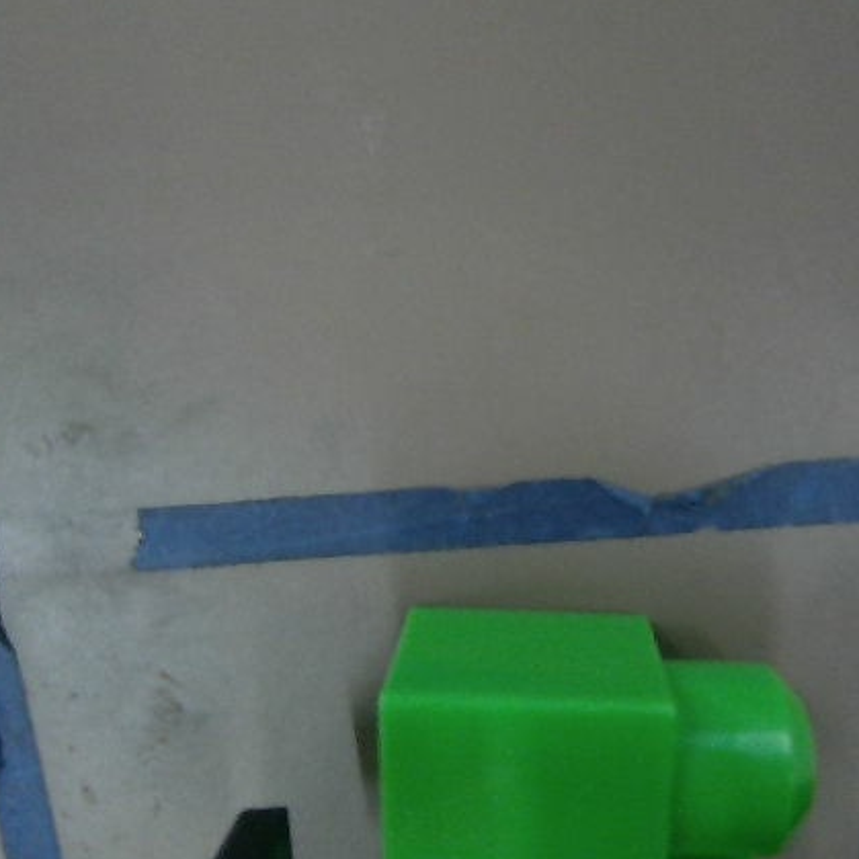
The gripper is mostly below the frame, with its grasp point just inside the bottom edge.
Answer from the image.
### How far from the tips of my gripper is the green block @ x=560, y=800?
I'd put it at 4.3 cm.

